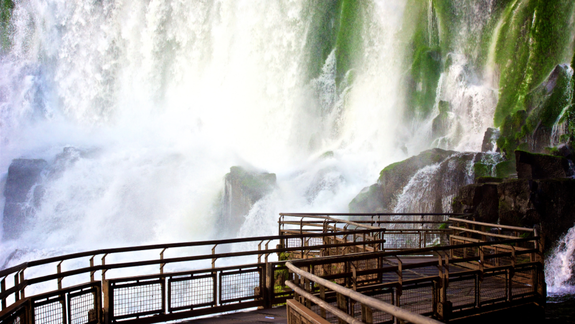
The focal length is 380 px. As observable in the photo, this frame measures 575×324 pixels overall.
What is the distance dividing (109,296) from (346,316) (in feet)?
14.1

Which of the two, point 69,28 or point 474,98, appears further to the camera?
point 69,28

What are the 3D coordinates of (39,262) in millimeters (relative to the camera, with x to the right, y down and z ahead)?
(-3477, 1399, 5348)

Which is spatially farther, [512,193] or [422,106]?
[422,106]

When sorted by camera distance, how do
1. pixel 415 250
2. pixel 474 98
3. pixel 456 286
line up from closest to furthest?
pixel 415 250 → pixel 456 286 → pixel 474 98

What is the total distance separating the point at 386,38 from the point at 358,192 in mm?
21441

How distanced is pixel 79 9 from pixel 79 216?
1305 inches

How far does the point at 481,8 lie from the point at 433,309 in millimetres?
35871

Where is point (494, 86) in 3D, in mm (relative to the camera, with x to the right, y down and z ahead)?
(17040, -6242, 31469)

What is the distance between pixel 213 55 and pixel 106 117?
754 inches

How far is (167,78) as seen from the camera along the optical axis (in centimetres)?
5869

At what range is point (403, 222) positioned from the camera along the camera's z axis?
40.9ft

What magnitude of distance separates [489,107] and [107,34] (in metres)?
52.2

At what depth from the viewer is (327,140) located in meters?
50.0

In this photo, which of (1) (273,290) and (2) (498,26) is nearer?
(1) (273,290)

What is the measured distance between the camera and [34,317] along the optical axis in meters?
4.80

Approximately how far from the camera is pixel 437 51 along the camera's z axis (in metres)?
38.1

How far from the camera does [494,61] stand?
31.8 m

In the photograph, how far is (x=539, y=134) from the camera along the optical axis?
70.2 feet

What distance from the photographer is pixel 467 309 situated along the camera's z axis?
6.29 metres

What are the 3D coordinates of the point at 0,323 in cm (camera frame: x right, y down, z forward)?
(-280, 157, 372)

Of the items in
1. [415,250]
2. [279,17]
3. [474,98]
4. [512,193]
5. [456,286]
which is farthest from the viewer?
[279,17]

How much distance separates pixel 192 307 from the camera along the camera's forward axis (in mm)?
6207
